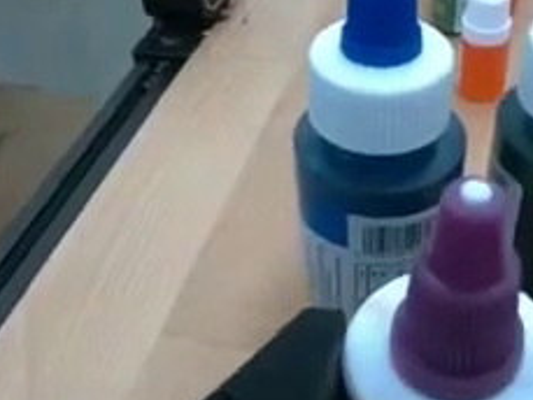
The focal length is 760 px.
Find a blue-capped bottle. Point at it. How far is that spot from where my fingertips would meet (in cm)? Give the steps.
Where the fingertips would meet: at (441, 326), depth: about 10.9 cm
Blue-capped bottle: at (378, 133), depth: about 13.7 cm
Forward = object depth - fingertip depth = 13.7 - 10.9 = 2.8 cm
Right of the fingertips: about -0.9 cm
Down from the fingertips: about -3.0 cm
Total distance = sqrt(forward^2 + right^2 + down^2) = sqrt(2.8^2 + (-0.9)^2 + (-3.0)^2) = 4.2 cm
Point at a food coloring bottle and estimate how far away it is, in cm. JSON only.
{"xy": [455, 359], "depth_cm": 8.1}
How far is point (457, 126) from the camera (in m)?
0.15
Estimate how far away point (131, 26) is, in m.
1.85
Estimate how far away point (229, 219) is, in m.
0.24
